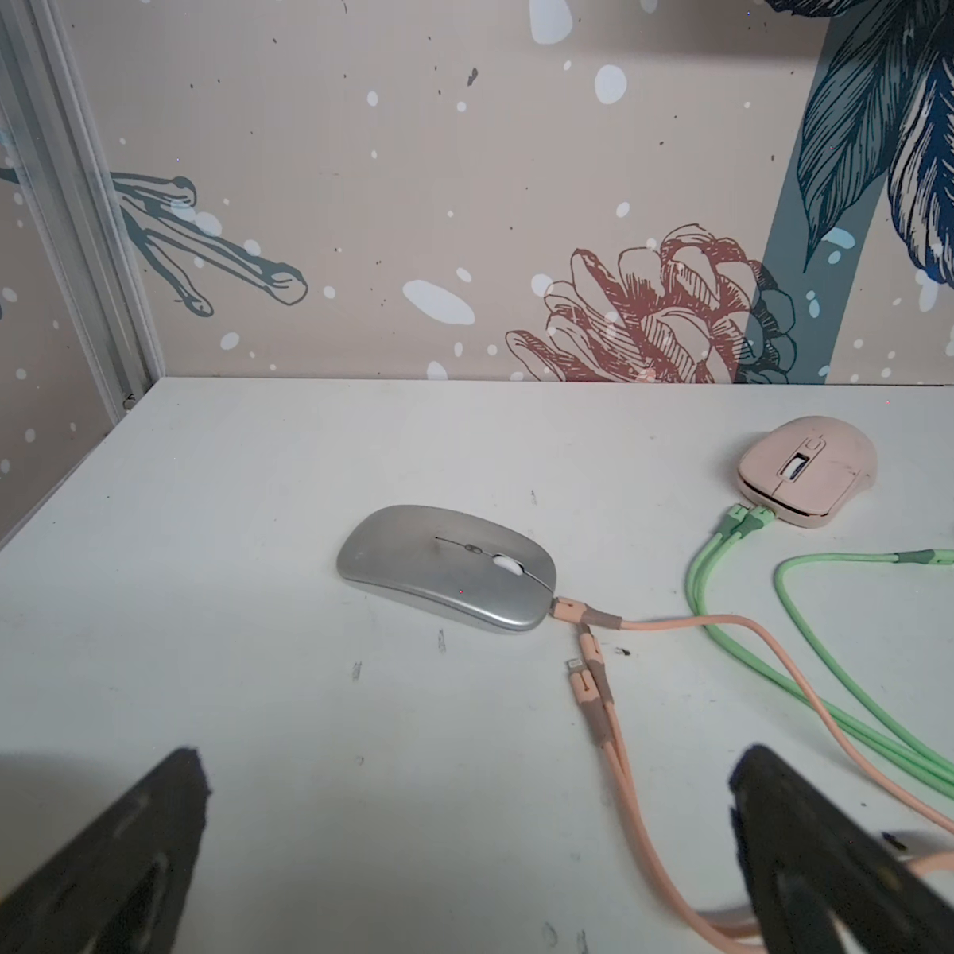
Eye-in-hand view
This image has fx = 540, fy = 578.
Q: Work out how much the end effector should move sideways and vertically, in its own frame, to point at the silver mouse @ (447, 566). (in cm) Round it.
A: 1 centimetre to the left / 7 centimetres down
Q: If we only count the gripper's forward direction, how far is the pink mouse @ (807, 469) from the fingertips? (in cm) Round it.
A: approx. 22 centimetres
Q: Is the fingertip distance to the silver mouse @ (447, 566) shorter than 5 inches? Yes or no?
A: no
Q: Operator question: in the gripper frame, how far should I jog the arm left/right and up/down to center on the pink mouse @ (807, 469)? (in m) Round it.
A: 0.20 metres to the right / 0.05 metres down
